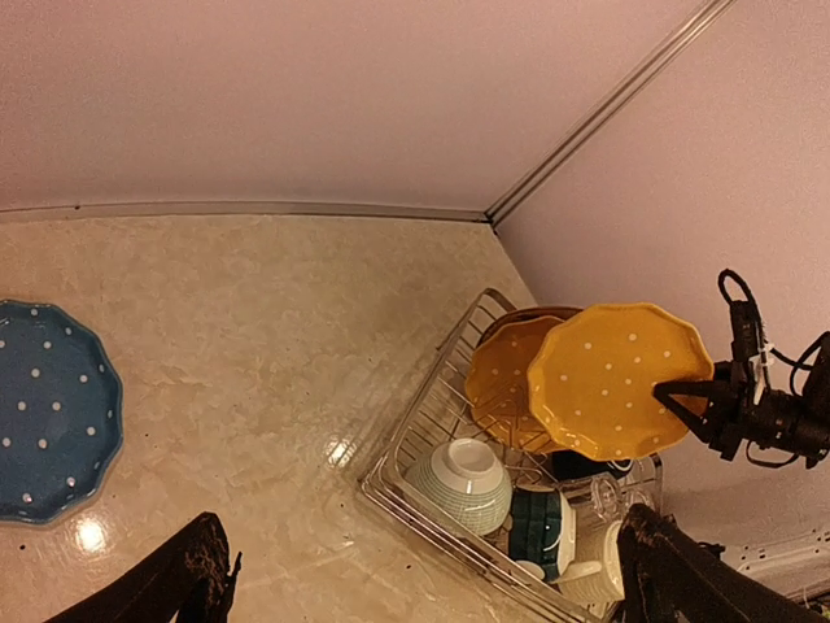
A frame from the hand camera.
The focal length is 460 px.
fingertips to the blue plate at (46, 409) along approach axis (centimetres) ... 16
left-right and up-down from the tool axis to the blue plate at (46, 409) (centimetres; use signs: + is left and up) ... 31, -11
